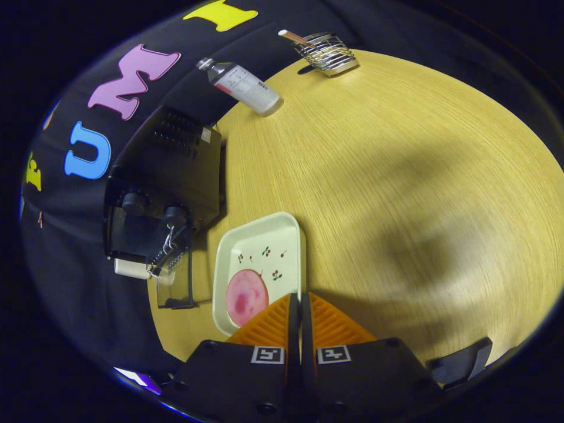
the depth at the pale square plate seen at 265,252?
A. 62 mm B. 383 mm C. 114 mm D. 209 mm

D

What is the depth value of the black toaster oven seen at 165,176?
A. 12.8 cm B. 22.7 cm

B

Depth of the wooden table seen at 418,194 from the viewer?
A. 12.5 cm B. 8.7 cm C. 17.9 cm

A

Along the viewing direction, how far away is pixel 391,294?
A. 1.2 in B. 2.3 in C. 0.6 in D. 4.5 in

D

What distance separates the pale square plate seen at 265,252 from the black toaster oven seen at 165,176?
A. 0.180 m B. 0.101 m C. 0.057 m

A

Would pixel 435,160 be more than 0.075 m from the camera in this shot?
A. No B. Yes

B

